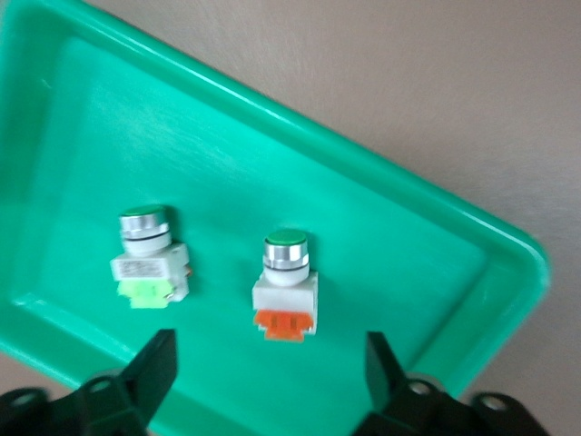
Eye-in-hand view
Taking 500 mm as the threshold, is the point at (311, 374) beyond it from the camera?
Nope.
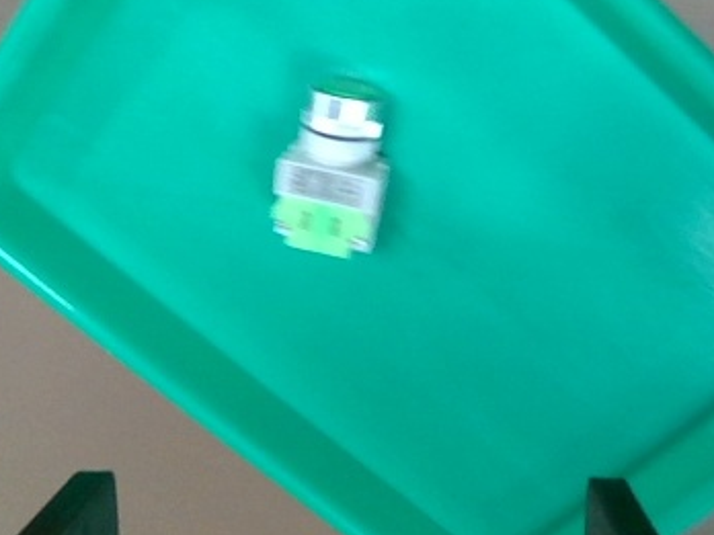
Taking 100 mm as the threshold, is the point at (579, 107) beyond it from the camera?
Yep.
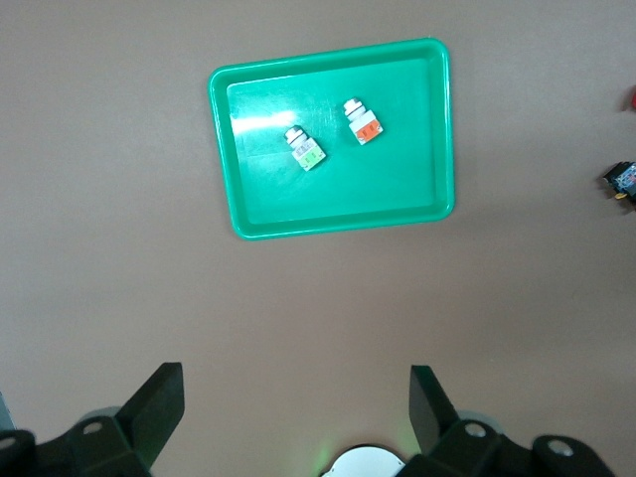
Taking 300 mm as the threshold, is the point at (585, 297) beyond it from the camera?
Yep.
